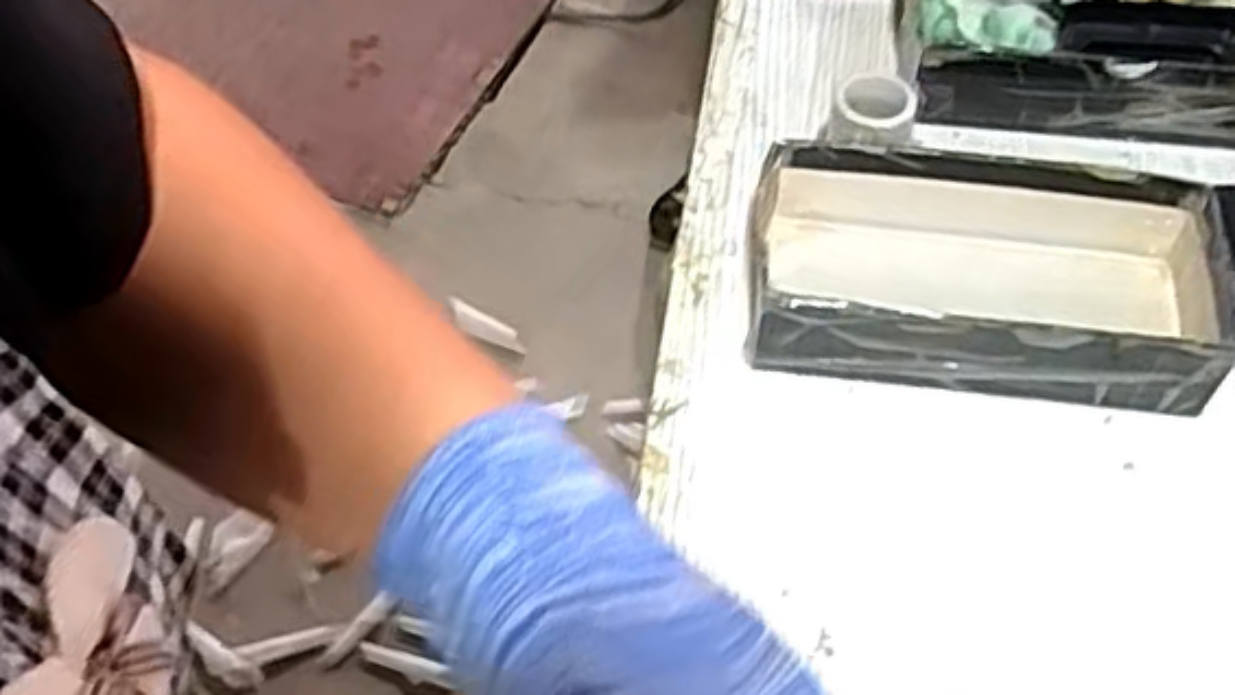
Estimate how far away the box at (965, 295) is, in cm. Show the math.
Opposite edges: (748, 249), (1234, 308)
Physical size ~ 23.9 cm
Size in the image = sqrt((1234 - 748)**2 + (308 - 249)**2) = 490 px
Focal length ~ 1230 px
Depth = focal length * physical size / size in the image = 1230 * 23.9 / 490 = 60.0 cm
